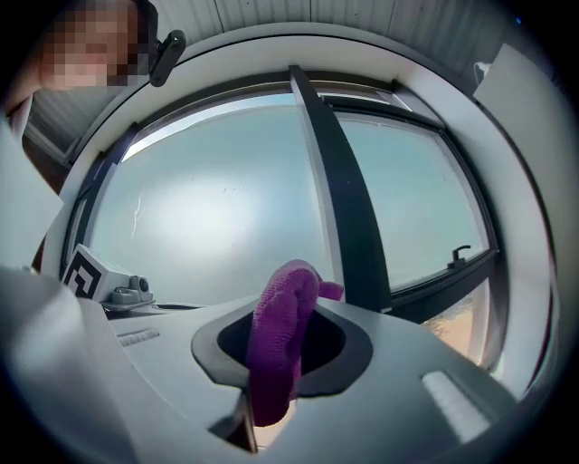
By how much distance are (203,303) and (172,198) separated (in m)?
0.44

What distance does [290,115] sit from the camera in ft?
1.90

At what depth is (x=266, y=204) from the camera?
431mm

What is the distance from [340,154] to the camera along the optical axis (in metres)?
0.34

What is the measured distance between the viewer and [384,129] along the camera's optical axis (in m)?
0.55

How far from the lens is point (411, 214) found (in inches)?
15.52

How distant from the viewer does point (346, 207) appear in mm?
290

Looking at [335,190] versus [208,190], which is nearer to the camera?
[335,190]

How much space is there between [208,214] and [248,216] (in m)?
0.15

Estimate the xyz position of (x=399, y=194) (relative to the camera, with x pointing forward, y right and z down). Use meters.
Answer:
(0.420, 0.417, -0.124)

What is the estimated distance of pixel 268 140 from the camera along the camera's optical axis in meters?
0.52

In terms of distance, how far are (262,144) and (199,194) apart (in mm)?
327

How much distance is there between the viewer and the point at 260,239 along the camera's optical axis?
39.7cm

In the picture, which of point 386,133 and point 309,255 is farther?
point 386,133

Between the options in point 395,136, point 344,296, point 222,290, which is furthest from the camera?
point 395,136

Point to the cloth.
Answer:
(279, 341)

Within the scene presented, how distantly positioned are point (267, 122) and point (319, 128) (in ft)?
1.09

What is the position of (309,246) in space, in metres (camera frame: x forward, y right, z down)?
(0.382, 0.062, 0.053)
